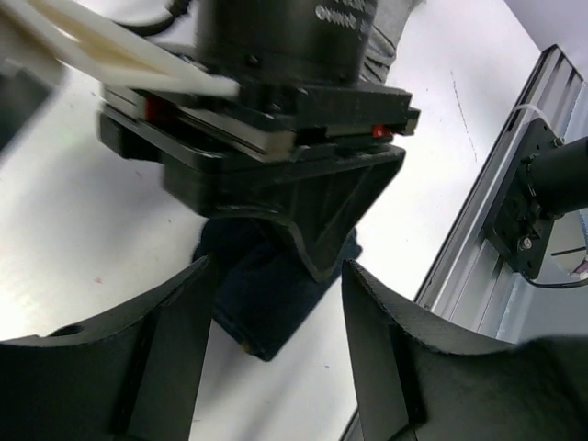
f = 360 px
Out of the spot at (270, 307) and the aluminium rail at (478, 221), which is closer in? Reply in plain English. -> The spot at (270, 307).
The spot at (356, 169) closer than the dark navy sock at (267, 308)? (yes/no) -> yes
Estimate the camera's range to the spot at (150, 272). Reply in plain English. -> Estimated at 181 millimeters.
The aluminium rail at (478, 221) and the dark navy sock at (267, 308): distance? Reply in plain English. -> Around 228 millimeters, point to point.
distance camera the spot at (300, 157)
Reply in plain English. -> Roughly 101 millimeters.
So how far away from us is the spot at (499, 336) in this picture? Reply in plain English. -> It's 283 millimeters away.
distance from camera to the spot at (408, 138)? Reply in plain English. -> 305 millimeters.
